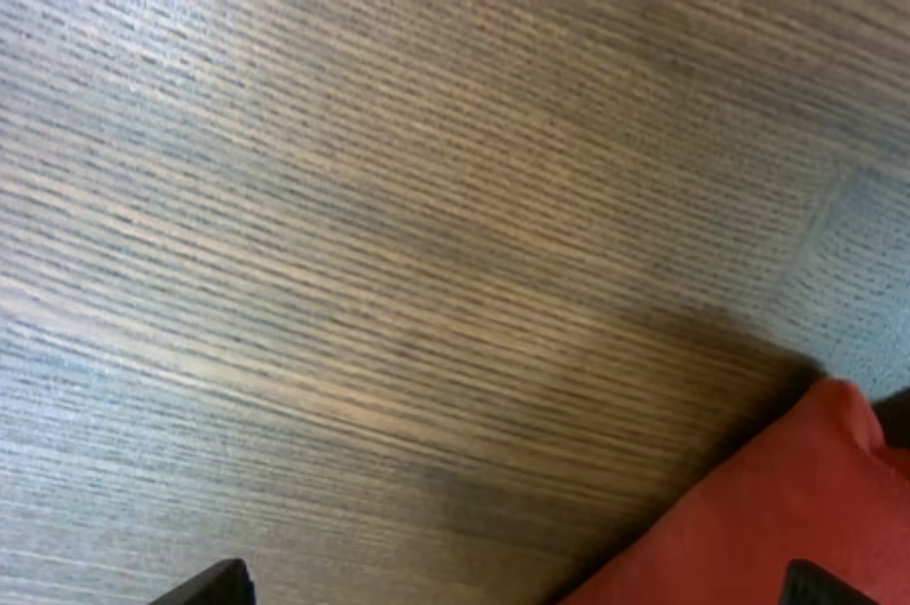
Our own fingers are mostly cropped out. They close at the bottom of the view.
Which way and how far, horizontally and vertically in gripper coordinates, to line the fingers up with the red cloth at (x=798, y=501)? 6.4 cm to the right / 2.2 cm down
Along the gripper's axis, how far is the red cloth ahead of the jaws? 4.9 cm
